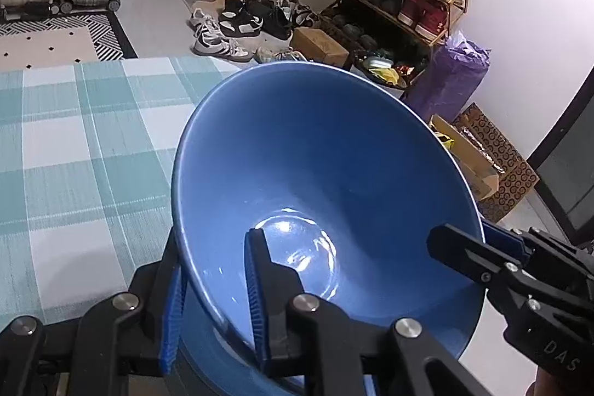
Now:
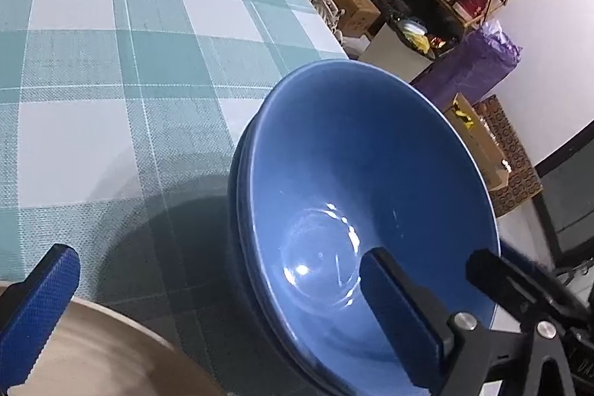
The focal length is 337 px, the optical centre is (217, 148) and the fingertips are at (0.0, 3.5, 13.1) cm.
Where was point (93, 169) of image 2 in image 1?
[89, 273]
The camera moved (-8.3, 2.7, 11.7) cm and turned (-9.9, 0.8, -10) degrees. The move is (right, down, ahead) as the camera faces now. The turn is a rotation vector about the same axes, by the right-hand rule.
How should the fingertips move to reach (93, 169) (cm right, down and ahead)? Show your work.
In image 1: (89, 273)
Lens distortion: too large to triangulate
Depth by eye: about 20.0 cm
Right of the camera: about -7.8 cm
Down from the camera: about 1.3 cm
From the fingertips = (right, down, depth) - fingertips = (-7.8, 1.3, 20.0) - (0.0, 3.5, 13.1) = (-7.8, -2.2, 6.9) cm
Between the fingers? no
